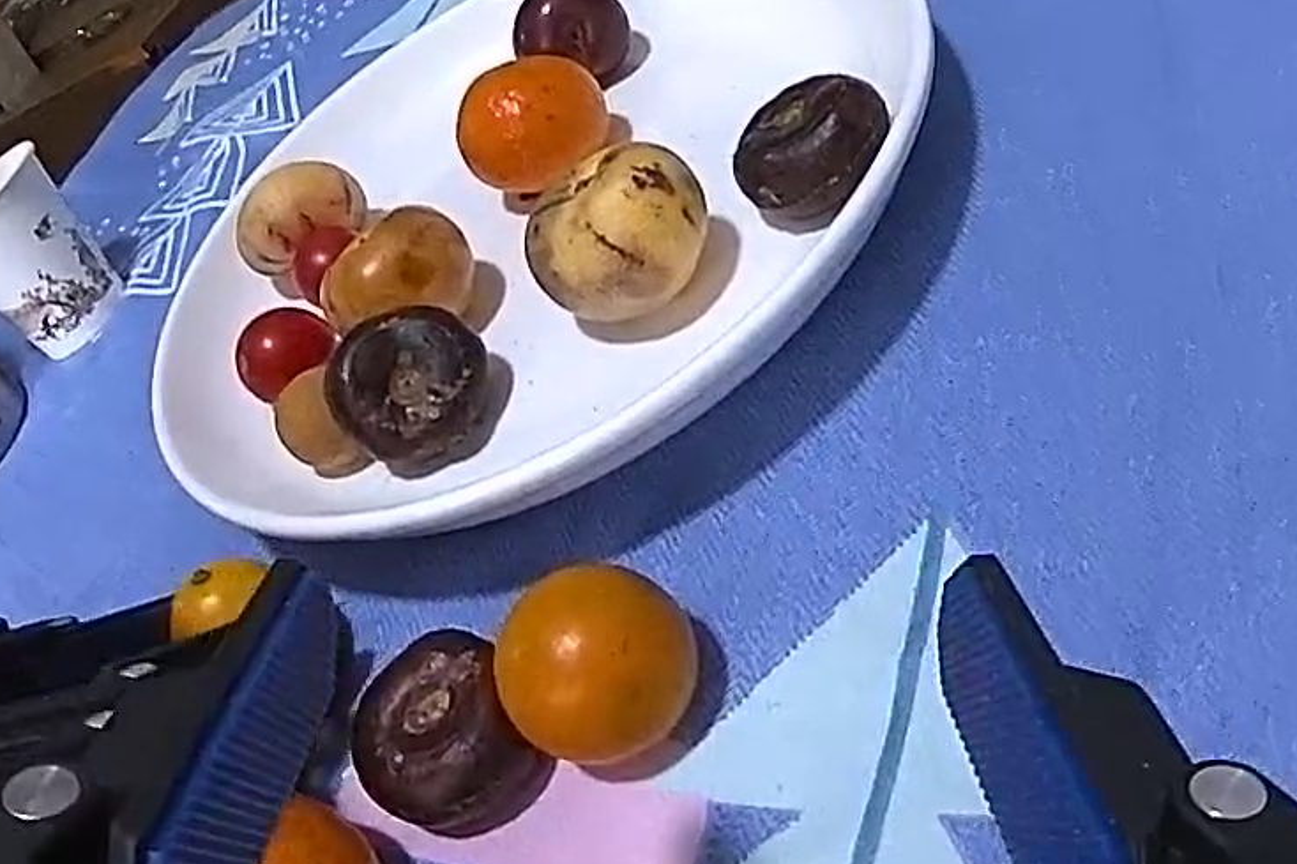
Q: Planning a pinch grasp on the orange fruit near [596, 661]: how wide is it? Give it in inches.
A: about 1.5 in
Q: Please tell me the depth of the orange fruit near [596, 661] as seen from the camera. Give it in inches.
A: about 7.2 in
